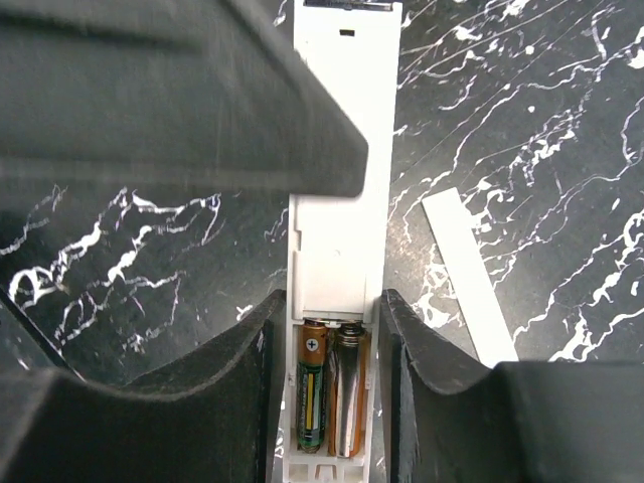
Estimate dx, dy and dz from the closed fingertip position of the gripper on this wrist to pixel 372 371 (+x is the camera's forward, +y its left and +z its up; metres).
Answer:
(-0.012, -0.012, -0.022)

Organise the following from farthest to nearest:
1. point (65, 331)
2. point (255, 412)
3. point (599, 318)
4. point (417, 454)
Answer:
1. point (65, 331)
2. point (599, 318)
3. point (255, 412)
4. point (417, 454)

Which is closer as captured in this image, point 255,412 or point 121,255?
point 255,412

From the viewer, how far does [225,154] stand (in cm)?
7.5

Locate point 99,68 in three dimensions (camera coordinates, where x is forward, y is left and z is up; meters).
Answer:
(0.068, 0.033, 0.026)

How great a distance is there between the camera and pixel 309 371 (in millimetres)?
135

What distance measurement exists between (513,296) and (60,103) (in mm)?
335

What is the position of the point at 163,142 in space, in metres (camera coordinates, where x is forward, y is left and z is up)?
(0.075, 0.026, 0.016)

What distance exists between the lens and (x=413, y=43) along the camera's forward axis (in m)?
0.349

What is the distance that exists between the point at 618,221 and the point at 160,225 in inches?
14.45

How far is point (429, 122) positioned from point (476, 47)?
0.073 meters

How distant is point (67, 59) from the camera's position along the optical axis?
0.218 feet

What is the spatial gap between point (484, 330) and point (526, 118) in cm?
17.4

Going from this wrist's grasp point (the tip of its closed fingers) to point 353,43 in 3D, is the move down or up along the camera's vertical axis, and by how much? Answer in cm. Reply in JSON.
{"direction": "up", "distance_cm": 7.3}

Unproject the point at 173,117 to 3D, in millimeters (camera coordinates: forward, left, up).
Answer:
(74, 24, 21)

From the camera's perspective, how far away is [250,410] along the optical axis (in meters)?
0.089

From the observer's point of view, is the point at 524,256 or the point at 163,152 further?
the point at 524,256

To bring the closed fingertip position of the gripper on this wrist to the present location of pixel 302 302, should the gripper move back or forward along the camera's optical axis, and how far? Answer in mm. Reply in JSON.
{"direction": "back", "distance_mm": 18}

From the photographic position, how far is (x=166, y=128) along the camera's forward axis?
0.243 feet

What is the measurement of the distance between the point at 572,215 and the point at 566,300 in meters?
0.068

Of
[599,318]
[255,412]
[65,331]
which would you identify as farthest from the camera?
[65,331]

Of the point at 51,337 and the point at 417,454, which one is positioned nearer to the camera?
the point at 417,454

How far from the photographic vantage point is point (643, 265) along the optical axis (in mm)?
329

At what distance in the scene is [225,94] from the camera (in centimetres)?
7.3

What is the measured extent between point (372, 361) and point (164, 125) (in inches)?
3.72

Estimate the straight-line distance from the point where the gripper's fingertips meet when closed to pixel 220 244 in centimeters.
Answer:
22.1

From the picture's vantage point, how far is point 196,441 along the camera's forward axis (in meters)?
0.059
